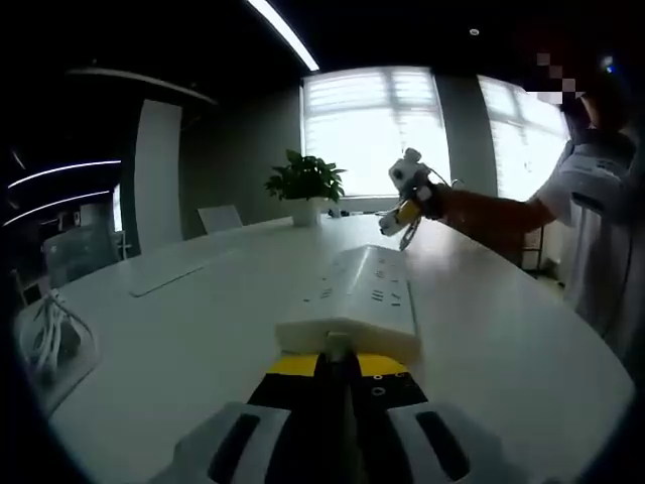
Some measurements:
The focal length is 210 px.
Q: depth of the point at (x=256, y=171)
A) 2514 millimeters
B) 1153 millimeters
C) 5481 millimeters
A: A) 2514 millimeters
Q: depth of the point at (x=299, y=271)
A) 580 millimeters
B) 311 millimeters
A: B) 311 millimeters
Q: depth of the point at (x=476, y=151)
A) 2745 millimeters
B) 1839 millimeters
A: B) 1839 millimeters
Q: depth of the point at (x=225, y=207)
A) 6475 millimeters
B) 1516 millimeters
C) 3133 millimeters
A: B) 1516 millimeters
